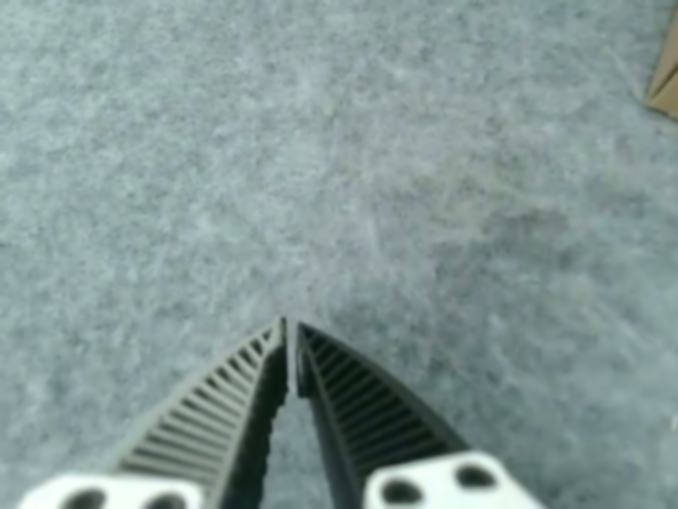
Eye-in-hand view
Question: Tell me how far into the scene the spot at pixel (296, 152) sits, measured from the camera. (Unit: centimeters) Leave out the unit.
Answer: 17.6

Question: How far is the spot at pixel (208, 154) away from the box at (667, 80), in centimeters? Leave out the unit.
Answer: 16.3

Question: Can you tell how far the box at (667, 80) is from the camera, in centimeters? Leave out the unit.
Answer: 16.2

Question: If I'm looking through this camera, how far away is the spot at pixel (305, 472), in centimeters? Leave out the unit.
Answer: 14.3

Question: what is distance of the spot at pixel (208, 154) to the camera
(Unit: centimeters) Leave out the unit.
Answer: 17.8

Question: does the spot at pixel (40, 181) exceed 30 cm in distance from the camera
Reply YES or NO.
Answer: NO.

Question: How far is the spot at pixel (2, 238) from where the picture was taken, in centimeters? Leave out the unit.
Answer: 17.5

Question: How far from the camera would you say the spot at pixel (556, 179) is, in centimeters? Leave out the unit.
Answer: 16.5

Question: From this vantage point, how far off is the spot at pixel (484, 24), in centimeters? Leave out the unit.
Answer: 18.5

